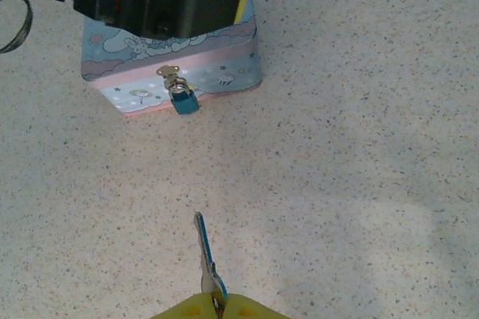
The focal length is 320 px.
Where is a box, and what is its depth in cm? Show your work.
Pixel: (217, 62)
Endpoints: (82, 73), (256, 48)
Size in pixels = √((256 - 82)² + (73 - 48)²) = 176 px
Physical size ≈ 16.9 cm
Depth = focal length × physical size / size in pixels = 320 × 16.9 / 176 = 30.7 cm
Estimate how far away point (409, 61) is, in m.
0.32
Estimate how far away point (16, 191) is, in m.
0.39
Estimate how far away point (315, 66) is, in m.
0.34
